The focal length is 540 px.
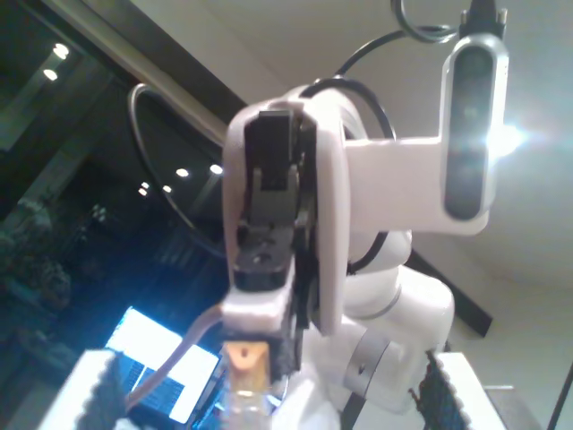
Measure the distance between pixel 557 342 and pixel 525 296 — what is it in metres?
0.422

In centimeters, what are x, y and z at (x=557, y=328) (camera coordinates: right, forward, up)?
(147.8, 301.9, -59.7)

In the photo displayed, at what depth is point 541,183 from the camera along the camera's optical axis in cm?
245.7

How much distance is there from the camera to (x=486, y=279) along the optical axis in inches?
137.68

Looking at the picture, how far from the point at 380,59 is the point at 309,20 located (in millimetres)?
324

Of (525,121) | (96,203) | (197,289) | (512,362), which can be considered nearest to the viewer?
(525,121)

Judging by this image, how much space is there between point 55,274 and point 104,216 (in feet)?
1.428

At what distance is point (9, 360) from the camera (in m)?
3.074

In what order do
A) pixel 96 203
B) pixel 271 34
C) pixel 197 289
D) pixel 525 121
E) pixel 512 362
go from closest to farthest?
1. pixel 525 121
2. pixel 271 34
3. pixel 512 362
4. pixel 96 203
5. pixel 197 289

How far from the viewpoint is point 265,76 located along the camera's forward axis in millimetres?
2583

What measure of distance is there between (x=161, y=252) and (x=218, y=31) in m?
1.556

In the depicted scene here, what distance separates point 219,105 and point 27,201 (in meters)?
1.378

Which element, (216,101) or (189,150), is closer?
(216,101)

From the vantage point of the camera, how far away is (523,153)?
2.354 m

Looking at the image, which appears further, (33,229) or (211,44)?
(33,229)

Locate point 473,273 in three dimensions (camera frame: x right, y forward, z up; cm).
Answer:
(116.5, 344.6, -34.2)

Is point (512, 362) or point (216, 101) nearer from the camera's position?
point (216, 101)

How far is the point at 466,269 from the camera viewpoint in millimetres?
3420

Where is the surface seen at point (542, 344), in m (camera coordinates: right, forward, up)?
(1.396, 3.023, -0.686)

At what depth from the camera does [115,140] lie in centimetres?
334.3

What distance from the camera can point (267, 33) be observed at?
7.731 ft

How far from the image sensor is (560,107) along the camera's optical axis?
2033mm

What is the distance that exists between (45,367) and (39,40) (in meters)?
1.785
